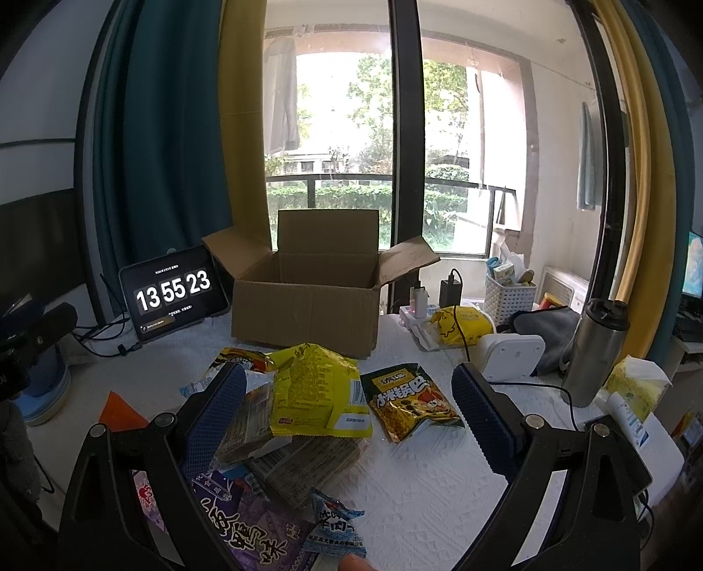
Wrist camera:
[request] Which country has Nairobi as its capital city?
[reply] Nairobi is the capital city of Kenya.
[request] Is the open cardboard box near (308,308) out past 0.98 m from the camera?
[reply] nope
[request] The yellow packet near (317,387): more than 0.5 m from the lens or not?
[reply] nope
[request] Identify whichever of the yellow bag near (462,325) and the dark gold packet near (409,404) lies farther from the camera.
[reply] yellow bag
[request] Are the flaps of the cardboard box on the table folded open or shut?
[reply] The flaps of the cardboard box are folded open.
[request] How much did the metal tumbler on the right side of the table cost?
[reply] The photo can't show what the tumbler cost, so I can't tell.
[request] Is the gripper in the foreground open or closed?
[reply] It is open.
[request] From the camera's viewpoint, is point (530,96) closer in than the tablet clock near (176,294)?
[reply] nope
